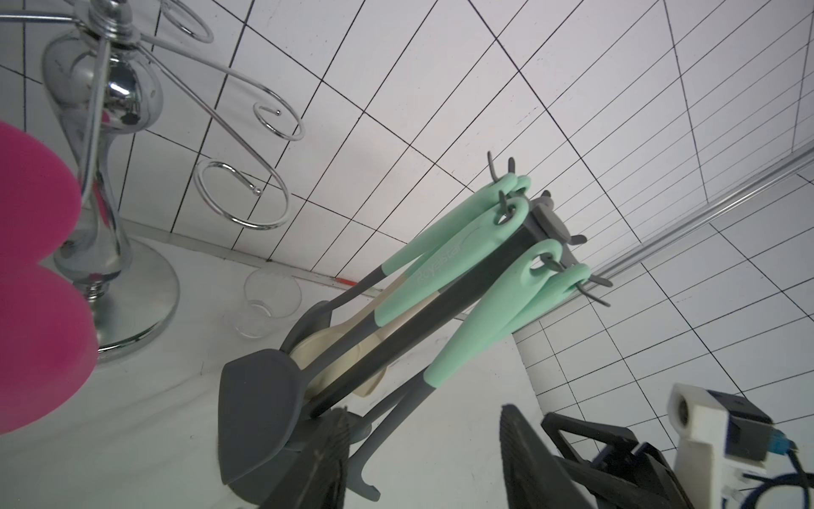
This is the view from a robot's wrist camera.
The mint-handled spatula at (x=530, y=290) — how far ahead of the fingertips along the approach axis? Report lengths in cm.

6.3

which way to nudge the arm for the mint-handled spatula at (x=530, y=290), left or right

right

